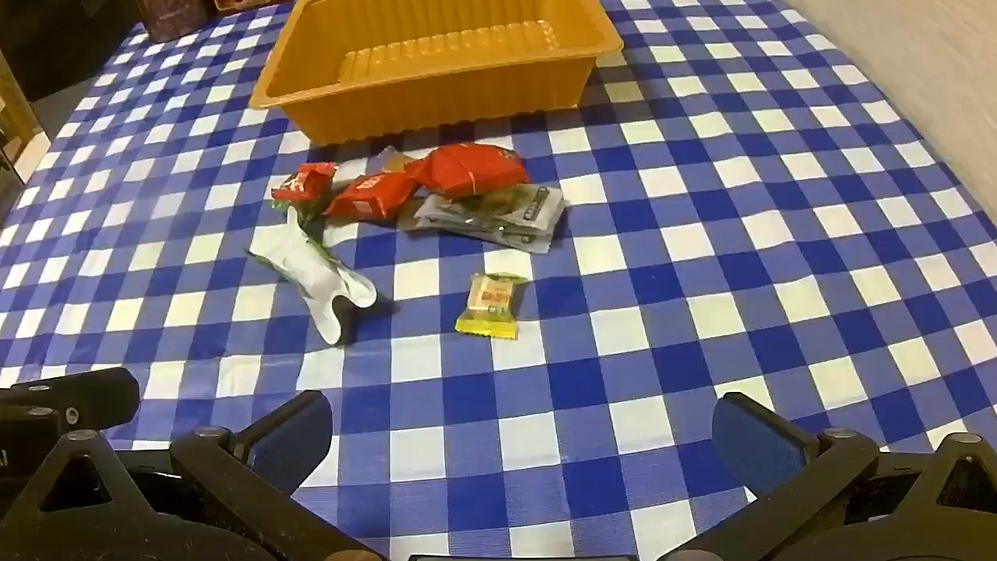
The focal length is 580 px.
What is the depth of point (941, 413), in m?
0.247
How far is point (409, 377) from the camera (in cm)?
29.8
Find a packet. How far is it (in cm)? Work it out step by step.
Position in the image: (487, 317)
Edges: (485, 336), (495, 273)
Span in the image = √((495 − 485)² + (336 − 273)²) = 64 px
True span ≈ 3.6 cm
Distance = focal length × true span ÷ span in the image = 580 × 3.6 ÷ 64 = 32.6 cm
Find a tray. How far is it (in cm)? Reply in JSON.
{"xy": [509, 36], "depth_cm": 53.2}
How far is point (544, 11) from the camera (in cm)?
53.8
